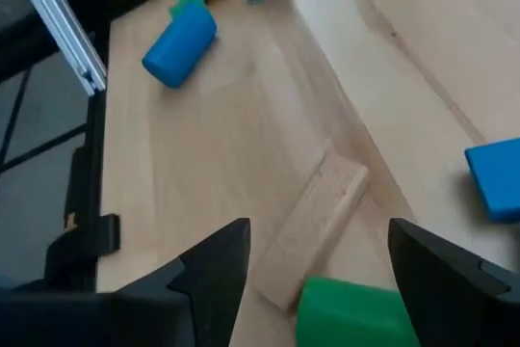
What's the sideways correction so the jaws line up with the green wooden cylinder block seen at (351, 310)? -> 11 mm to the right
